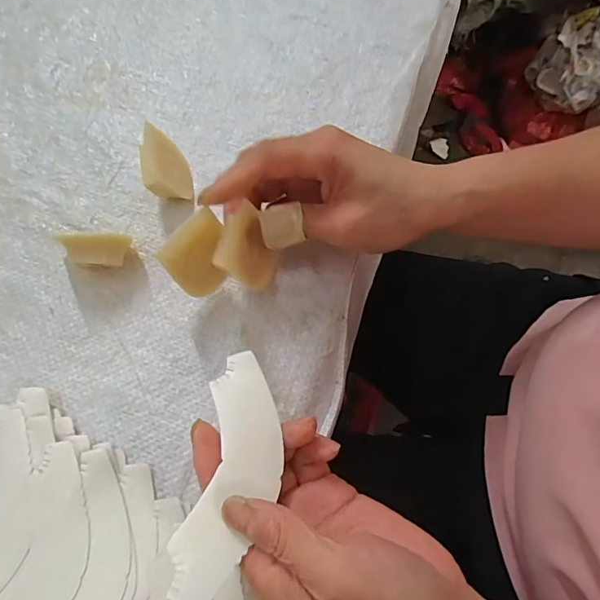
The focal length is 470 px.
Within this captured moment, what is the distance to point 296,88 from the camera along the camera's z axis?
13.79 inches

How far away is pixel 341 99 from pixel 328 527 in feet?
0.937

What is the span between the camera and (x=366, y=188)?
240 millimetres

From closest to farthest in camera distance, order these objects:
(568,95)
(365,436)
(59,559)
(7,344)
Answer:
(59,559) → (7,344) → (365,436) → (568,95)

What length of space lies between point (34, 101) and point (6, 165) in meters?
0.056

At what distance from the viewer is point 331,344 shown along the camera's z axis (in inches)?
11.40

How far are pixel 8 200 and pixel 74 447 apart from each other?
0.176 meters

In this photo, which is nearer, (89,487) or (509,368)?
(89,487)

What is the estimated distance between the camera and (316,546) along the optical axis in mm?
181

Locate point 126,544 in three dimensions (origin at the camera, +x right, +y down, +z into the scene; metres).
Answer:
(-0.090, 0.128, 0.235)

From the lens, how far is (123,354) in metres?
0.278

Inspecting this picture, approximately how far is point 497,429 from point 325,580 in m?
0.212

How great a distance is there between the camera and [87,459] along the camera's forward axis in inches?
9.71

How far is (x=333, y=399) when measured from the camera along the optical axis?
0.945 feet

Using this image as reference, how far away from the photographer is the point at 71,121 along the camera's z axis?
0.333 metres

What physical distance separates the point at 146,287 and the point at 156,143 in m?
0.091

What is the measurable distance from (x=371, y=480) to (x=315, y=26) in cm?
38.7

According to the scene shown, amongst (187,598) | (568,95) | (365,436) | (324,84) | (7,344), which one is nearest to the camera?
(187,598)

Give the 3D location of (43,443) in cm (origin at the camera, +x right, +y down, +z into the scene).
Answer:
(-13.9, 7.8, 24.4)

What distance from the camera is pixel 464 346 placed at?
46.6cm

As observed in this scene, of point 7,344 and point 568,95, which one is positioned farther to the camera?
point 568,95

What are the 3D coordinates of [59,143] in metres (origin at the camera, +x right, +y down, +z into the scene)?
(-0.169, -0.109, 0.327)
